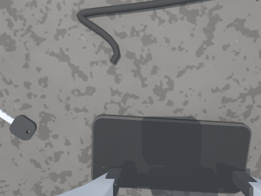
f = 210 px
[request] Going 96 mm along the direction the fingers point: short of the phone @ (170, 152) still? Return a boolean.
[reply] False
